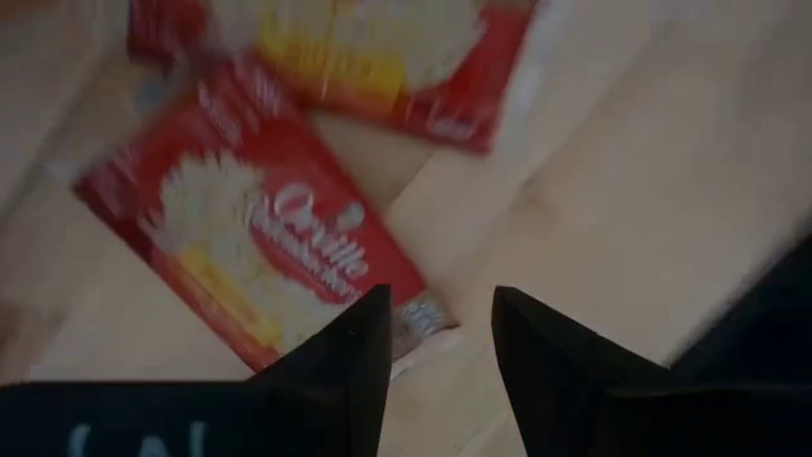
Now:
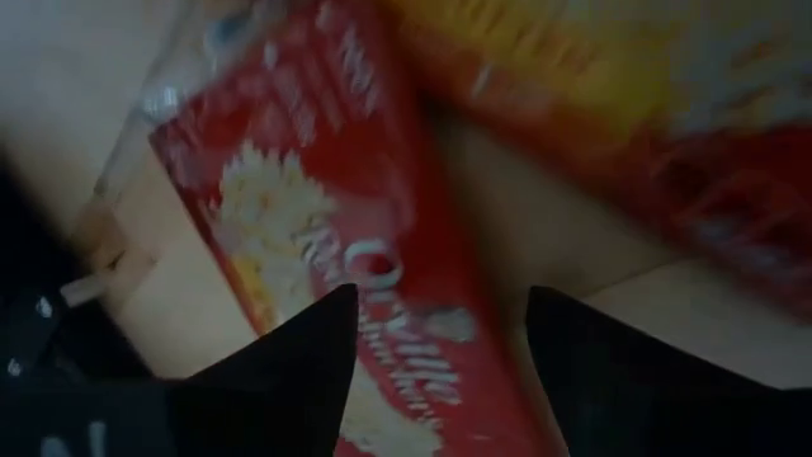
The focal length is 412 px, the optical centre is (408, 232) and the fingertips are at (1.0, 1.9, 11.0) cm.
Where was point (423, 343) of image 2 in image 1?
[337, 240]
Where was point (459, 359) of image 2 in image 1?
[360, 237]
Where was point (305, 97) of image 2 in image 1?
[231, 117]
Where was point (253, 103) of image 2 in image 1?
[189, 130]
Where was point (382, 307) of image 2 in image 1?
[307, 230]
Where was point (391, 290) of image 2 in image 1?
[309, 214]
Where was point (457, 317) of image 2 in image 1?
[352, 209]
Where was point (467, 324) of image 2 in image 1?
[359, 210]
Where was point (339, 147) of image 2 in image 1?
[260, 140]
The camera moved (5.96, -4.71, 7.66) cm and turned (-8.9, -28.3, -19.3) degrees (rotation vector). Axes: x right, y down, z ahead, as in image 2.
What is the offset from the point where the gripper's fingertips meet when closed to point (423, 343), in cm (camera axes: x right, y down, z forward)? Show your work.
Same point in image 1: (337, 240)
Lens distortion: small
With the camera's turn undone = (337, 240) rotated by (8.9, 28.3, 19.3) degrees = (556, 185)
Shift in y = 185 - 343 = -158 px
Pixels from centre = 185 - 232 = -47 px
Depth = (focal length × move down - pixels from centre × move ahead) / shift = (412 × (-4.71) - (-47) × 7.66) / (-158) = (-1940.52 - (-360.02)) / (-158) = -1580.5 / (-158) = 10.0 cm
Right of the camera = (x - centre x) × depth / focal length = (423 - 408) × 10.0 / 412 = 0.4 cm
Down from the camera = (y - centre y) × depth / focal length = (343 - 232) × 10.0 / 412 = 2.7 cm
Offset = (right, down, depth) - fingertips = (0.4, 2.7, 10.0) - (1.0, 1.9, 11.0) = (-0.6, 0.8, -1.0) cm
Between the fingers? yes
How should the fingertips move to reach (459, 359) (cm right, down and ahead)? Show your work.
Same point in image 1: (360, 237)
Lens distortion: small
With the camera's turn undone = (360, 237) rotated by (8.9, 28.3, 19.3) degrees = (581, 190)
Shift in y = 190 - 359 = -169 px
Pixels from centre = 190 - 232 = -42 px
Depth = (focal length × move down - pixels from centre × move ahead) / shift = (412 × (-4.71) - (-42) × 7.66) / (-169) = (-1940.52 - (-321.72)) / (-169) = -1618.8 / (-169) = 9.6 cm
Right of the camera = (x - centre x) × depth / focal length = (459 - 408) × 9.6 / 412 = 1.2 cm
Down from the camera = (y - centre y) × depth / focal length = (359 - 232) × 9.6 / 412 = 3.0 cm
Offset = (right, down, depth) - fingertips = (1.2, 3.0, 9.6) - (1.0, 1.9, 11.0) = (0.2, 1.1, -1.4) cm
Between the fingers? yes
